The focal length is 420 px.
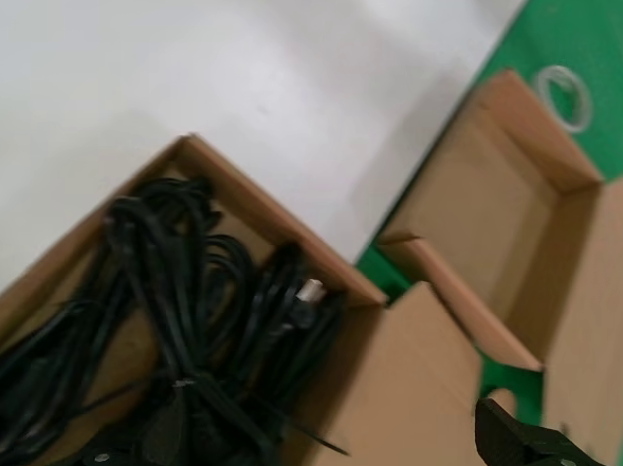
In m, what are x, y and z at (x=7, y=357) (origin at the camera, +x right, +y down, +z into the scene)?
(-0.163, 0.067, 0.217)

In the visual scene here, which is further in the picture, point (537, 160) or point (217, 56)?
point (537, 160)

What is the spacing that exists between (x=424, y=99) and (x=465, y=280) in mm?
191

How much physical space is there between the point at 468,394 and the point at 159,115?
35.4 cm

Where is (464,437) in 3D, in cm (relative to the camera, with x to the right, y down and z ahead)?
(13.9, 18.6, 37.7)

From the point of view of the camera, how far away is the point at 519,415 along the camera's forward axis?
419 millimetres

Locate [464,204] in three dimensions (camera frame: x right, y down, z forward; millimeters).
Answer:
(159, -30, 433)

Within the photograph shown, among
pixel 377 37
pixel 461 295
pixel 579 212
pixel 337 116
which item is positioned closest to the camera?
pixel 461 295

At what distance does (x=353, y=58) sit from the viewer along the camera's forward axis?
1.307 ft

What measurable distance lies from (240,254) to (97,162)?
0.117 metres

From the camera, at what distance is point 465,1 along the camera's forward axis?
1.617ft

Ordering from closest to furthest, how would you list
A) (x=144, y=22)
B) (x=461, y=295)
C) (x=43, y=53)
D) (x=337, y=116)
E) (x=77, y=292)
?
(x=77, y=292)
(x=43, y=53)
(x=144, y=22)
(x=461, y=295)
(x=337, y=116)

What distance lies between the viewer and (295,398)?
295 millimetres

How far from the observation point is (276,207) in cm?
27.6

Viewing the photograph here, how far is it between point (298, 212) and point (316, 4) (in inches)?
8.09

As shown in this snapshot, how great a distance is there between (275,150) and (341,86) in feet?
0.325

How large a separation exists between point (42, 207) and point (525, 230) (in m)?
0.467

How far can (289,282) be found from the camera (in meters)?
0.278

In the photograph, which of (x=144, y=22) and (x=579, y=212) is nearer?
(x=144, y=22)

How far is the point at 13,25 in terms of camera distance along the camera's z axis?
0.270 meters

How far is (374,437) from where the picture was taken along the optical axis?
0.297m

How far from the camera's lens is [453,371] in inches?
14.29

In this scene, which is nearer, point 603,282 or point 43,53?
point 43,53
